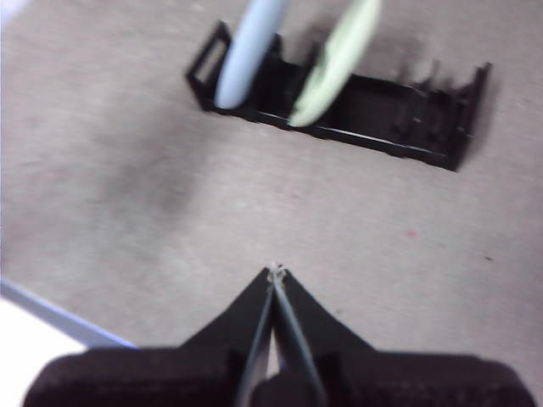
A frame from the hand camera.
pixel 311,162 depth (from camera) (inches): 21.6
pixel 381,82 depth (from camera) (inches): 22.3
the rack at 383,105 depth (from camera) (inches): 22.2
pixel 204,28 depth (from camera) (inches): 28.0
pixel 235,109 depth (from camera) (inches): 23.2
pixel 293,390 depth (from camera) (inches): 3.1
